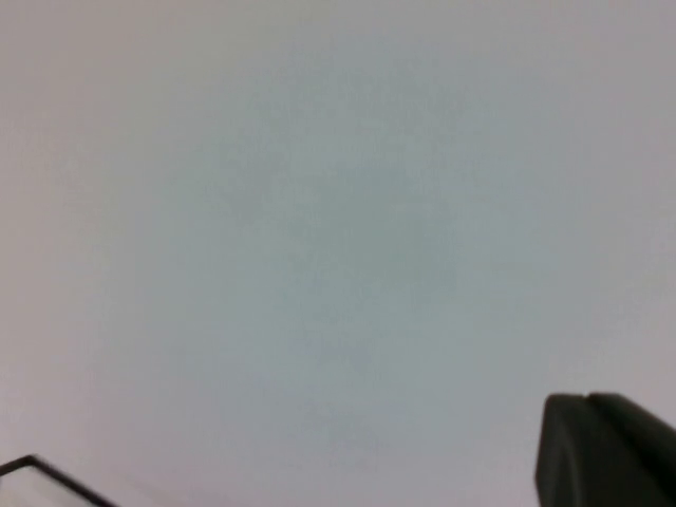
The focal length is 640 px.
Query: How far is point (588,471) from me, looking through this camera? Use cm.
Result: 8.9 cm.
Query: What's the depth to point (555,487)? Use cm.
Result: 10.9 cm.
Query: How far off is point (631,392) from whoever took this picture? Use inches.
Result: 18.4 in.
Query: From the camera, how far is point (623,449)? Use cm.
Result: 9.3 cm.
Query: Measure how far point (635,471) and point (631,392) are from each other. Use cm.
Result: 42.2 cm.
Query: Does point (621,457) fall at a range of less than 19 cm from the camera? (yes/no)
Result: Yes.
